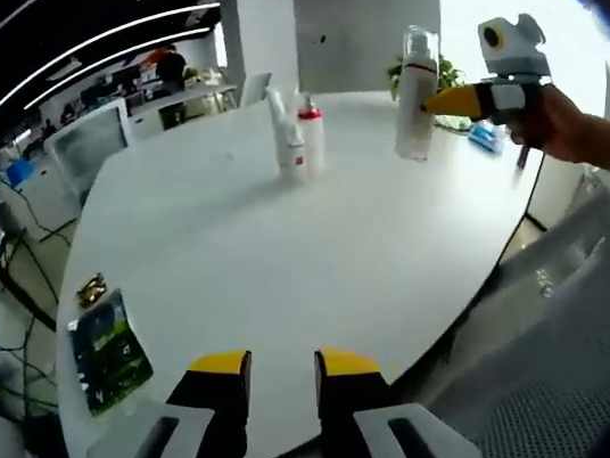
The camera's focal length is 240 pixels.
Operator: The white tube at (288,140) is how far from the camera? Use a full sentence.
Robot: The camera sees the white tube at (288,140) at a depth of 38.7cm.
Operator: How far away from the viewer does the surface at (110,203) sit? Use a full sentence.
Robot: Along the camera's viewing axis, the surface at (110,203) is 45.5cm out.
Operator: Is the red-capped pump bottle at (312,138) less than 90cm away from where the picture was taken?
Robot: yes
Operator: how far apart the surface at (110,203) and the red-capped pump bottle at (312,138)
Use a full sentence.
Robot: Taking depth into account, the surface at (110,203) and the red-capped pump bottle at (312,138) are 50.2cm apart.
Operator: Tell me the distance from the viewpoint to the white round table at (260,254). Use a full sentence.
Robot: The camera is separated from the white round table at (260,254) by 31.7cm.
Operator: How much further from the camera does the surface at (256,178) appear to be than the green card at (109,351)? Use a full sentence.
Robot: Subtracting the depth of the green card at (109,351) from that of the surface at (256,178) gives 28.2cm.
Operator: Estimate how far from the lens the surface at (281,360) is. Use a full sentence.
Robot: The estimated depth of the surface at (281,360) from the camera is 20.8cm.
